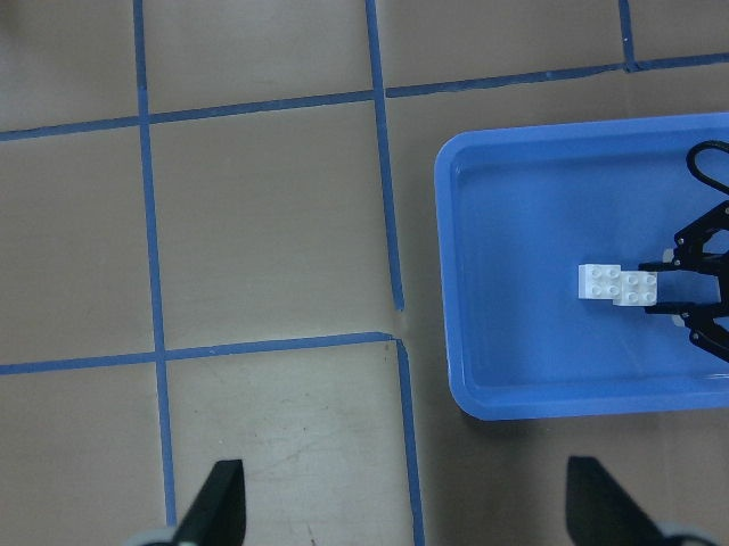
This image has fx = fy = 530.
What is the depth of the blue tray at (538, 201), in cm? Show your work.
Physical size ≈ 26.3 cm
Opposite edges: (580, 124), (597, 413)
Size in pixels = √((597 − 580)² + (413 − 124)²) = 289 px
Distance = focal length × physical size / size in pixels = 530 × 26.3 / 289 = 48.2 cm
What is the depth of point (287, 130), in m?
0.529
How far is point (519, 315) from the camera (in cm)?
50.8
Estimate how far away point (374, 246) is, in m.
0.519
